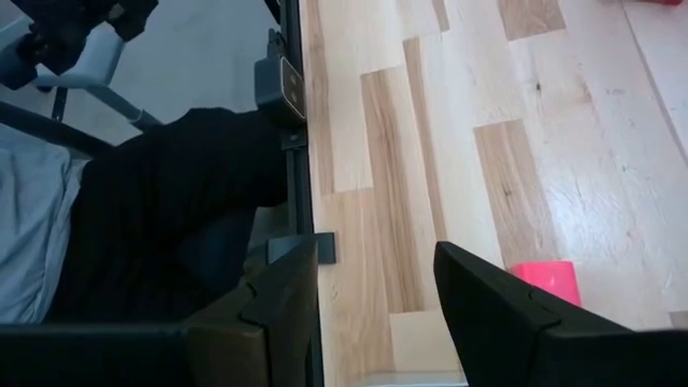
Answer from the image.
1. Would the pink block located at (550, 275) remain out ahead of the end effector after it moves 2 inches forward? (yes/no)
yes
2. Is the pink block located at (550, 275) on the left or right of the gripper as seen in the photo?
right
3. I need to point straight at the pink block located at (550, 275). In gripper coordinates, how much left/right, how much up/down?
right by 4.6 inches, down by 2.6 inches
